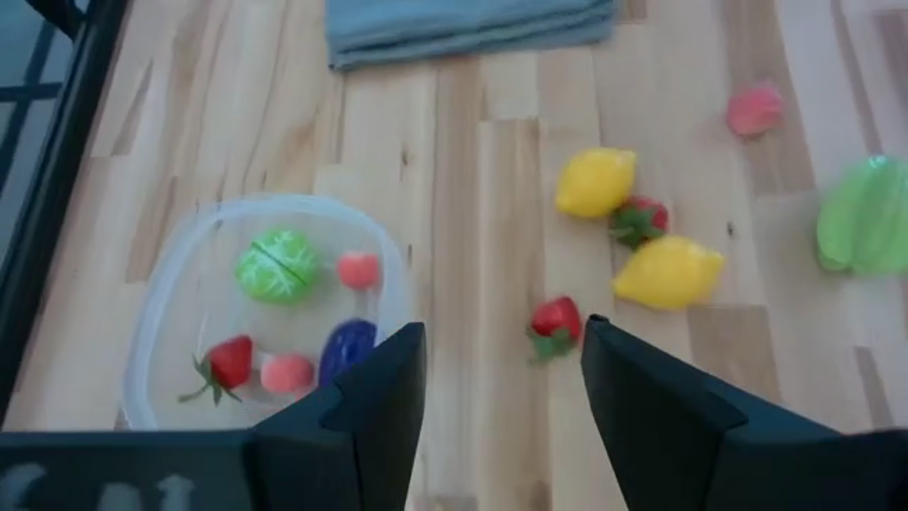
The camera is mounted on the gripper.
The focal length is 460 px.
Input: how much do we shift the wrist sideways to center the fingers on the red strawberry at (554,331)
A) right: 4.5 centimetres B) left: 4.5 centimetres
Output: A
Input: What's the distance from my viewpoint to the red strawberry at (554,331)?
A) 13.6 centimetres B) 27.0 centimetres C) 6.9 centimetres
Output: B
